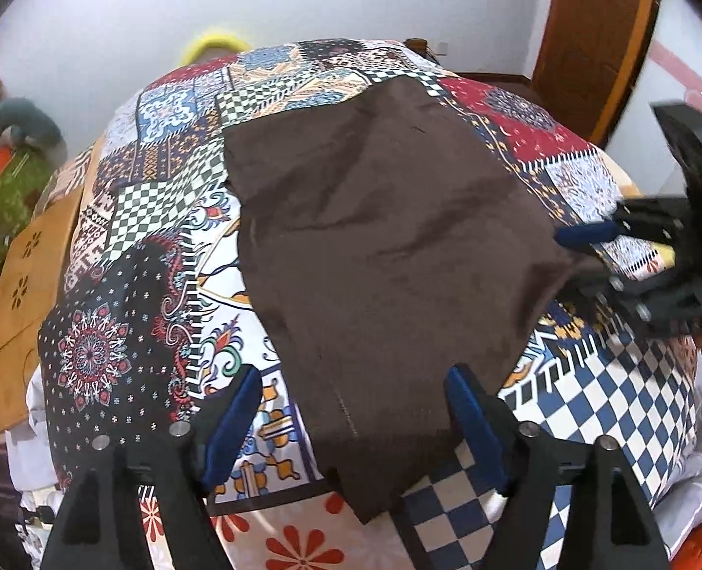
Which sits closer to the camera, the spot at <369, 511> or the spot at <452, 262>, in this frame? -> The spot at <369, 511>
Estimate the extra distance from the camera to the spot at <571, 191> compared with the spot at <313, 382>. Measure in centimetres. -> 13.0cm
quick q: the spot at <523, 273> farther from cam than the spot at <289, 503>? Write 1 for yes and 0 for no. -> 1
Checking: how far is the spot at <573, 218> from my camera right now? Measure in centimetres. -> 24.1cm
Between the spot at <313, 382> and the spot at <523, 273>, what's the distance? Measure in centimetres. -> 13.7cm
